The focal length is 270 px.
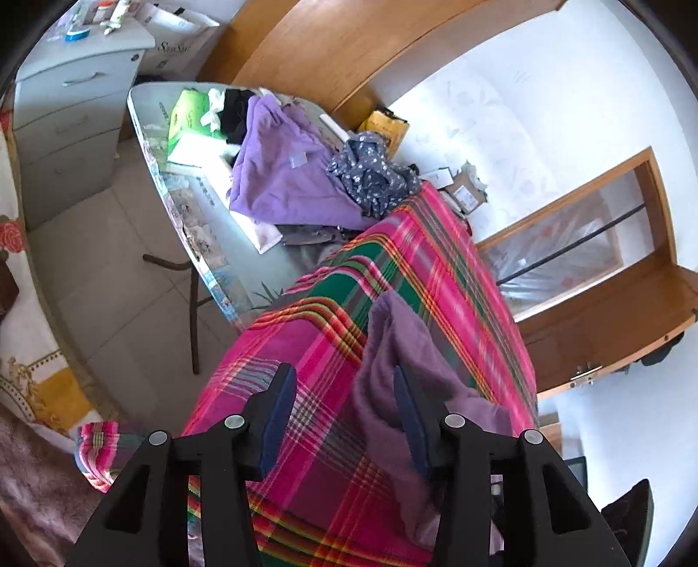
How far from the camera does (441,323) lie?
1.075ft

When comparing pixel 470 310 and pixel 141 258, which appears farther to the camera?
pixel 141 258

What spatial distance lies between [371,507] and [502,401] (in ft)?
1.215

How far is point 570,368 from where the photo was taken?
3.153ft

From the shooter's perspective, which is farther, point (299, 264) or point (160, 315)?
point (160, 315)

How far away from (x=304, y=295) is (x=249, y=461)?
182 mm

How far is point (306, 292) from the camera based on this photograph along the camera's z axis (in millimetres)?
247

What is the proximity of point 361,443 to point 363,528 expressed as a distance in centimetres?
6.7

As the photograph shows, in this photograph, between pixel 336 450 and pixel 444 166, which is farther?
pixel 444 166

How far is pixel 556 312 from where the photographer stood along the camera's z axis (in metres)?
1.582

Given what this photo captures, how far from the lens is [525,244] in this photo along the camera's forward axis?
1571mm

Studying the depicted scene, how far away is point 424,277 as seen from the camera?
34.5cm

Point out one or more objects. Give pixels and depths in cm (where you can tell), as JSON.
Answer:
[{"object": "glass-topped table", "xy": [148, 109]}, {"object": "crumpled lilac garment", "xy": [279, 175], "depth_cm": 34.8}, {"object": "plaid cloth", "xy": [428, 262], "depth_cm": 37.5}, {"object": "dark blue floral-print garment", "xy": [371, 175]}]

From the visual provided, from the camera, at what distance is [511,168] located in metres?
1.134

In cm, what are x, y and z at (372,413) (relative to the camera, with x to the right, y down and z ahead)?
(1.7, 7.8, 17.4)

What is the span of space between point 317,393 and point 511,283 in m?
2.049

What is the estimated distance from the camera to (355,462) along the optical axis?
16.0 centimetres

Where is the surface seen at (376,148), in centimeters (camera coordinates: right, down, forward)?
(4.8, -26.3, 41.0)
